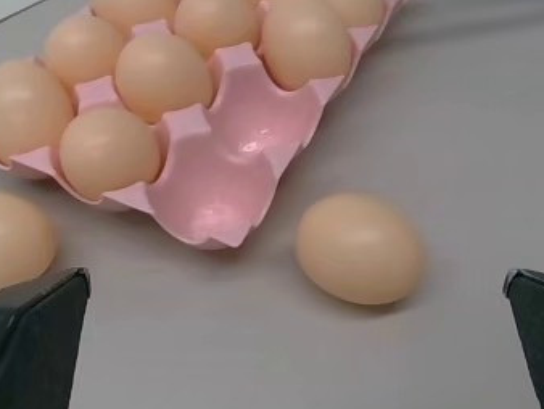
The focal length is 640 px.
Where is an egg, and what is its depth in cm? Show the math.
Location: (358, 247)
Edges: (296, 248), (422, 248)
Size in the image = 422 - 296 = 126 px
Actual size: about 4.2 cm
Depth = focal length * actual size / size in the image = 640 * 4.2 / 126 = 21.3 cm
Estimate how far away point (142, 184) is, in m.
0.231
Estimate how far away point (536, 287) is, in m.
0.097
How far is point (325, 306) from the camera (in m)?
0.227
